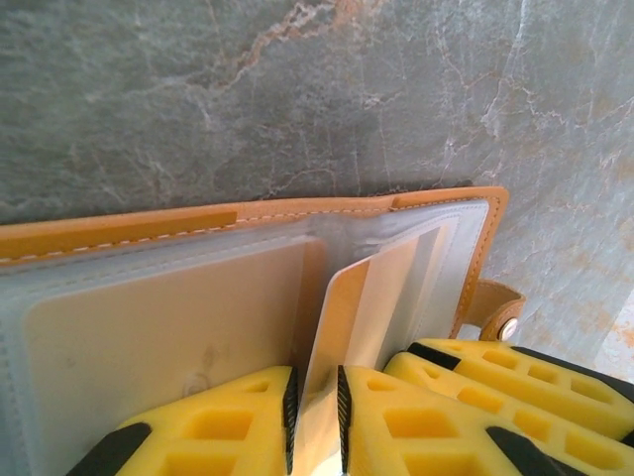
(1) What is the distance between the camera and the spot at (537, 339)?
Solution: 274 millimeters
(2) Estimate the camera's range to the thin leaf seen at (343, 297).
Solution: 90 millimeters
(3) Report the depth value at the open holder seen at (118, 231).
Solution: 59 millimeters
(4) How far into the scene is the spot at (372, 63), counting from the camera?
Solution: 82 millimeters
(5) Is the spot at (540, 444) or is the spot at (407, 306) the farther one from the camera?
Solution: the spot at (407, 306)
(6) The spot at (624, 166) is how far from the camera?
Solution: 236 millimeters
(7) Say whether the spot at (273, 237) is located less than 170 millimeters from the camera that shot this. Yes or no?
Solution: yes
